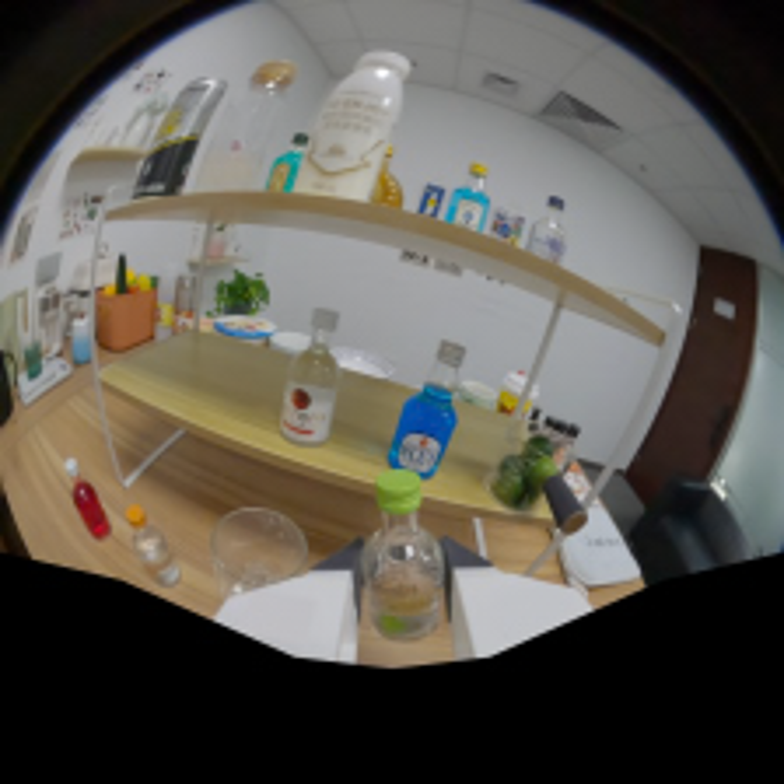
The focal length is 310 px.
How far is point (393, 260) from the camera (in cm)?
180.4
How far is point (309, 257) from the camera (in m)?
1.818
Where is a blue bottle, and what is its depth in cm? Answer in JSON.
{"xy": [428, 421], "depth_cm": 20.1}
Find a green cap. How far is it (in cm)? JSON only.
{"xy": [397, 491], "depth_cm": 9.6}
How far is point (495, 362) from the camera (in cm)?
200.6
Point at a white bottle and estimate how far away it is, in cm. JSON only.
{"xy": [337, 152], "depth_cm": 13.5}
